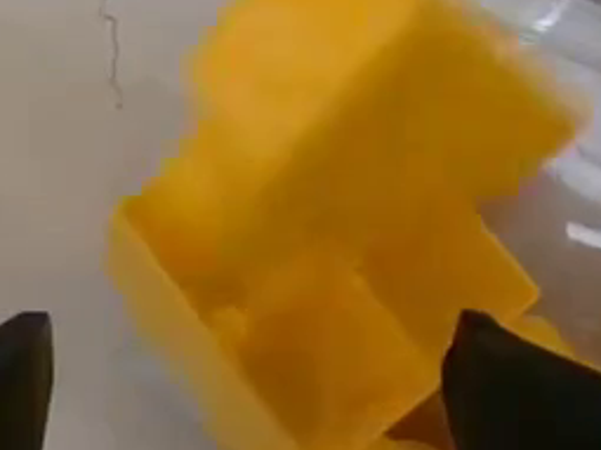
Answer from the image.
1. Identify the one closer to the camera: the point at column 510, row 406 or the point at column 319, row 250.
point at column 510, row 406
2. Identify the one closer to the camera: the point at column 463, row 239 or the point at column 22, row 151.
point at column 463, row 239
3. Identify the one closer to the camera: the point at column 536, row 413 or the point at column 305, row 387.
point at column 536, row 413
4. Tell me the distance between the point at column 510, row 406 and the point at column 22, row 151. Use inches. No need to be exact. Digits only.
7
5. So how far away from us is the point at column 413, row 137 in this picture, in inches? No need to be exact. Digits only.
5
